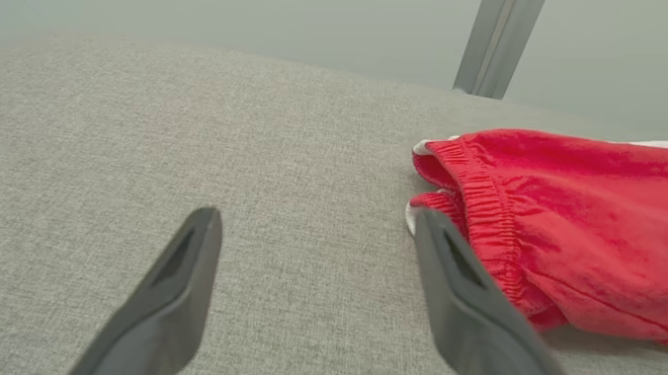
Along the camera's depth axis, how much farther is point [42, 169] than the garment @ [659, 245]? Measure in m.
Around 0.047 m
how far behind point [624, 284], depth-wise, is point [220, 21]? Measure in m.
Around 0.548 m
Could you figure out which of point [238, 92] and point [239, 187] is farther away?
Point [238, 92]
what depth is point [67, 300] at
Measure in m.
Around 0.198 m
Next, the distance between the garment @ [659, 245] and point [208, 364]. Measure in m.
Around 0.197 m
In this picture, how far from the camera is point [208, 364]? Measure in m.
Around 0.187 m
